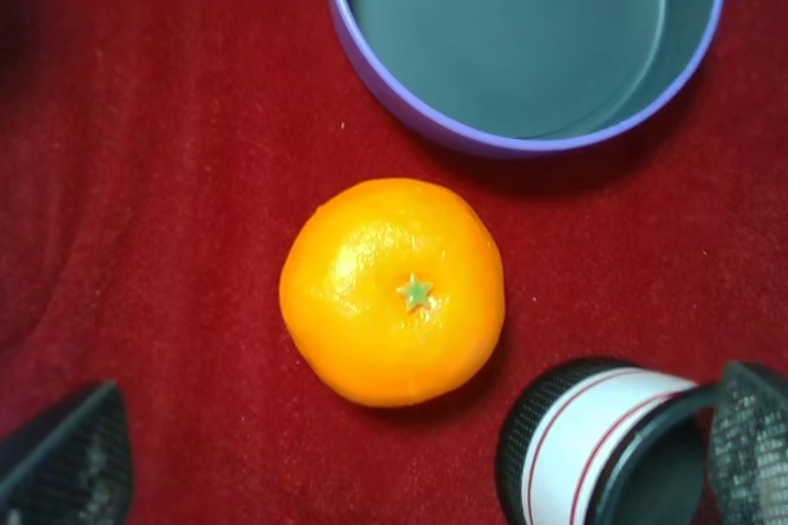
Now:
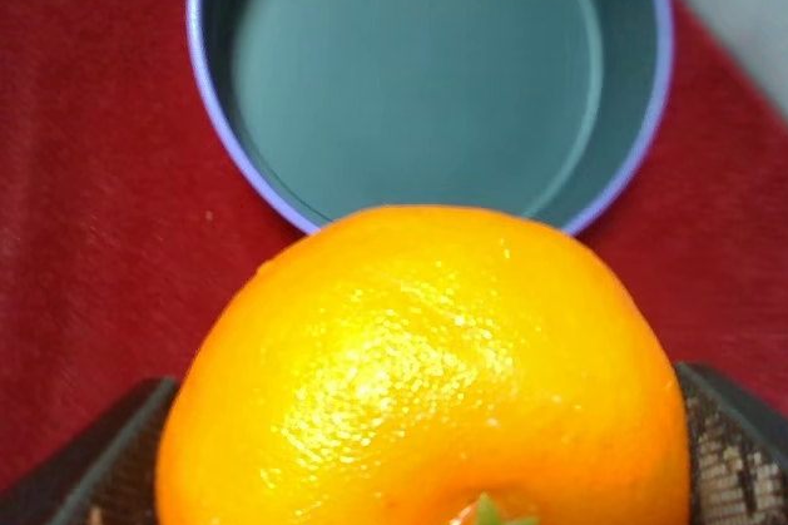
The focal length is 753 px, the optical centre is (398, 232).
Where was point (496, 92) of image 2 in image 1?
[578, 5]
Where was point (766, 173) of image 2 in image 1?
out of view
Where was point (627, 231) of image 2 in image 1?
[703, 118]
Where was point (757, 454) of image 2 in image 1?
on the gripper
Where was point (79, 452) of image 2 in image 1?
on the gripper
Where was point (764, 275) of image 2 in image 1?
out of view
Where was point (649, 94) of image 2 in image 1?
out of view
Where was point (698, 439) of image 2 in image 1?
on the gripper
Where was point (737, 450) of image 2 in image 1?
on the gripper
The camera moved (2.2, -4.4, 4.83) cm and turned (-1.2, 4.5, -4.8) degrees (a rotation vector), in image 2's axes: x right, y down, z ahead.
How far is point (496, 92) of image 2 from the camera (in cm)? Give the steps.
In image 1: (578, 5)
Lens distortion: small
Without the rotation = (578, 5) rotated by (1.2, -4.5, 4.8) degrees = (536, 5)
Parallax in y = 5 - 92 = -87 px
Pixels from centre = 5 - 232 = -227 px
Depth = (focal length * move down - pixels from centre * move ahead) / parallax = (753 * (-4.4) - (-227) * 4.83) / (-87) = (-3313.2 - (-1096.41)) / (-87) = -2216.79 / (-87) = 25.5 cm
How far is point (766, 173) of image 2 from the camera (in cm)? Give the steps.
In image 1: out of view, so can't triangulate
Estimated depth: about 29.6 cm
